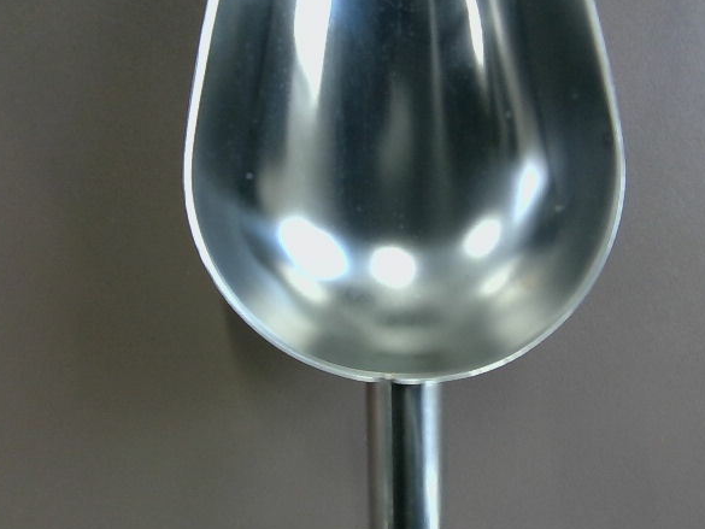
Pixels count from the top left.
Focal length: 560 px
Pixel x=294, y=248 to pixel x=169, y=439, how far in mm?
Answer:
85
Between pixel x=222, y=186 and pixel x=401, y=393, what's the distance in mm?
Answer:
64
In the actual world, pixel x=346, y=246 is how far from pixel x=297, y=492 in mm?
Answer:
90
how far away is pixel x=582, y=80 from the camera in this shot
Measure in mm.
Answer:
137
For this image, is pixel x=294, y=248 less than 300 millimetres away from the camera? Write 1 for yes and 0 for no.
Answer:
1
